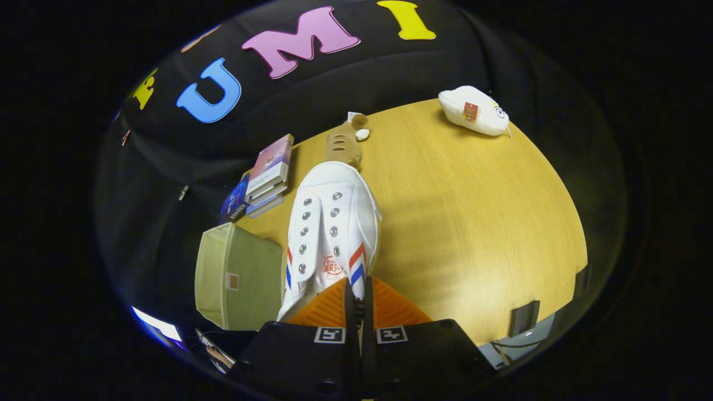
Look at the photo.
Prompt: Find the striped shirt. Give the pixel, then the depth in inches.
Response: striped shirt not found

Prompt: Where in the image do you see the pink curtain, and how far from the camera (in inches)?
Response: can't see any pink curtain

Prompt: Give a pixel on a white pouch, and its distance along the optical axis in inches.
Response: (x=473, y=111), 11.3 inches

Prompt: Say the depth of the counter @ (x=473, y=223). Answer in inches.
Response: 11.1

